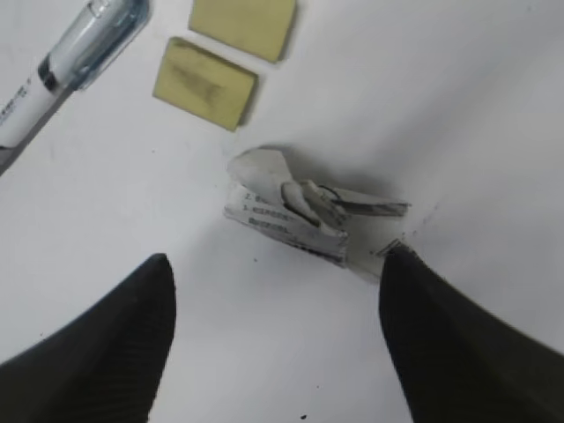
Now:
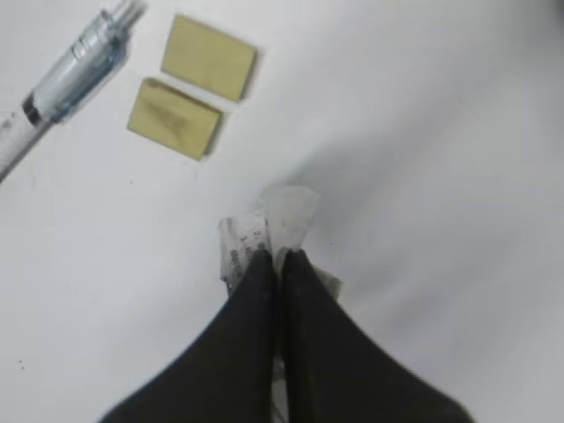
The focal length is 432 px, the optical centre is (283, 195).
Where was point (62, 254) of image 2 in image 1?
[88, 230]
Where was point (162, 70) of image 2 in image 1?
[190, 28]
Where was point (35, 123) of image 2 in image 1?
[53, 90]
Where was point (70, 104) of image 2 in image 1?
[89, 68]
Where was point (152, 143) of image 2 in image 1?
[179, 111]
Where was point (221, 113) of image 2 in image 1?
[257, 76]
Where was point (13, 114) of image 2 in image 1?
[29, 80]
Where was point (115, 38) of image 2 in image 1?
out of view
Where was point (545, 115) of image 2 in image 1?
out of view
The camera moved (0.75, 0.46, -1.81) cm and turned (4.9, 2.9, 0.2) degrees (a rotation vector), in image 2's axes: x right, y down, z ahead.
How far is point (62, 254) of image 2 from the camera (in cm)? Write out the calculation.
Same point in image 1: (88, 230)
Lens distortion: small
Without the rotation = (88, 230) rotated by (-4.9, -2.9, -0.2) degrees = (59, 270)
Shift in y = 270 - 254 = 16 px
Pixels from centre = 270 - 195 = 75 px
Depth = (focal length * move down - pixels from centre * move ahead) / shift = (432 * 0.46 - 75 * (-1.81)) / 16 = (198.72 - (-135.75)) / 16 = 334.47 / 16 = 20.9 cm
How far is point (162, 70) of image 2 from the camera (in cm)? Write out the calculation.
Same point in image 1: (190, 28)
Lens distortion: small
Without the rotation = (190, 28) rotated by (-4.9, -2.9, -0.2) degrees = (169, 68)
Shift in x = 169 - 162 = 7 px, too small to triangulate
Estimated depth ≈ 16.4 cm
